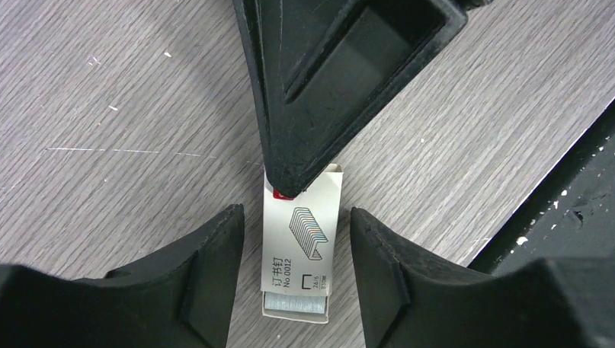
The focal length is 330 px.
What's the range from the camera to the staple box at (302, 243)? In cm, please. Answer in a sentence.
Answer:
The depth is 13.7cm.
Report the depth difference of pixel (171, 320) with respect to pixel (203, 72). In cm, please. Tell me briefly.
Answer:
Roughly -8.1cm.
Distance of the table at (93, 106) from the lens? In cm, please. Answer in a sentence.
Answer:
That's 14.6cm.
